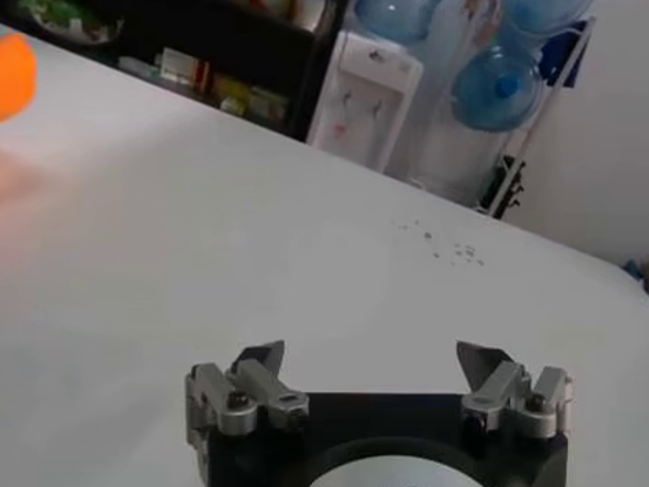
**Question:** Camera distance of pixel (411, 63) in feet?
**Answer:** Approximately 4.7 feet.

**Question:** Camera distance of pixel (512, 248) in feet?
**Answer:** Approximately 1.9 feet.

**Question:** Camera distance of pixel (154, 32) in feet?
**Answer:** Approximately 6.1 feet.

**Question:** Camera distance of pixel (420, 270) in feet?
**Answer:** Approximately 1.5 feet.

